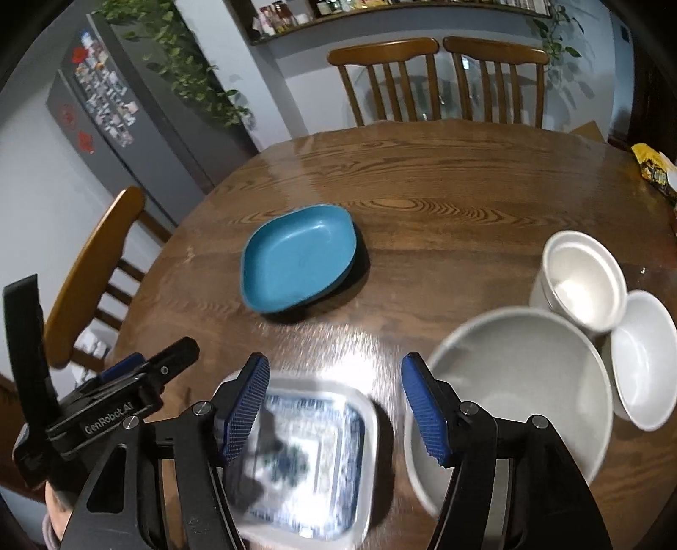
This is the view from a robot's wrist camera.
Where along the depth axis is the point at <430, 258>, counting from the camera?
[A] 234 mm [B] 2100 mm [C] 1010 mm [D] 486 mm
[A] 234 mm
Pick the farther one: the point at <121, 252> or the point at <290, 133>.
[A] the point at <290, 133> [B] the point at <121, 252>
[A] the point at <290, 133>
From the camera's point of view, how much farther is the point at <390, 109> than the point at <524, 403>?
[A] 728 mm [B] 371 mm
[A] 728 mm
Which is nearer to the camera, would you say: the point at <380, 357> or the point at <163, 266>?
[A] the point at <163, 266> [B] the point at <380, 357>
[B] the point at <380, 357>
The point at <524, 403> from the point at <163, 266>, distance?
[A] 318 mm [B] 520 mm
[B] 520 mm
